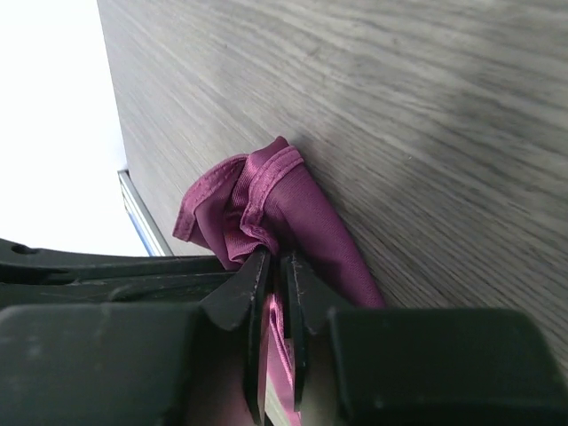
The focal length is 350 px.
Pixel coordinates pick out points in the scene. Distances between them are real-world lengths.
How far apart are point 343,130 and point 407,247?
43mm

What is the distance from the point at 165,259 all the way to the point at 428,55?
118 millimetres

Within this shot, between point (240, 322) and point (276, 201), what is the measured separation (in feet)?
0.209

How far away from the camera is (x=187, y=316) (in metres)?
0.039

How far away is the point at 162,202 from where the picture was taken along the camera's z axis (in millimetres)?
366

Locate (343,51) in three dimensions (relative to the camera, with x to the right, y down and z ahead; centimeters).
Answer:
(1.8, -4.9, 10.5)

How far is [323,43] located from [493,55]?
5.4 cm

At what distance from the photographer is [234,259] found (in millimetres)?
137

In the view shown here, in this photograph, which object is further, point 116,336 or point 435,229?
point 435,229

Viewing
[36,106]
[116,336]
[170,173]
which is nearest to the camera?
[116,336]

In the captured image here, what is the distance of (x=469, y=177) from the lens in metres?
0.084

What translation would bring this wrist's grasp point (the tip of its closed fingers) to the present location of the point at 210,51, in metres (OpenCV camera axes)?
(-0.035, -0.100, 0.027)

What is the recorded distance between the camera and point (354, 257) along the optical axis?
122mm

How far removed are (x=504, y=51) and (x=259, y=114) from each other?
0.102 meters

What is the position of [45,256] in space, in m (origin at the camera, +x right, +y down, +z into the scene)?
(-0.089, 0.017, 0.128)

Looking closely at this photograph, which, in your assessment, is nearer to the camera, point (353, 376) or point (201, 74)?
point (353, 376)

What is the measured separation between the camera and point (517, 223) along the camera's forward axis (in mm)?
78

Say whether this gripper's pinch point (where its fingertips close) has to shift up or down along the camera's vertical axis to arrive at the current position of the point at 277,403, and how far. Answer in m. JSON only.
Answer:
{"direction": "down", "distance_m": 0.119}

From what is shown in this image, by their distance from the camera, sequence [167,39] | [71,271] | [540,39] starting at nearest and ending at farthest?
[540,39]
[71,271]
[167,39]

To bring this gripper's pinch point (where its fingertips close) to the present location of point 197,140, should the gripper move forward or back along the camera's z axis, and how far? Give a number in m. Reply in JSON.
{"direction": "forward", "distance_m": 0.080}

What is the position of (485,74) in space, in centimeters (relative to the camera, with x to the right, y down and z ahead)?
(4.3, -3.0, 7.4)

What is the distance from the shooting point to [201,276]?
13.8 centimetres

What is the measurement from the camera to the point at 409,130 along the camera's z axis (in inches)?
3.70

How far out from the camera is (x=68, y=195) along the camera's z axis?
539mm

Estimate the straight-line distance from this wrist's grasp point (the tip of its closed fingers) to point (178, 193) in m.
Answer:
0.181

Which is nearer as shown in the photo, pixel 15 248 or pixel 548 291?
pixel 548 291

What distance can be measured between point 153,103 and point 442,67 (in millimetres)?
262
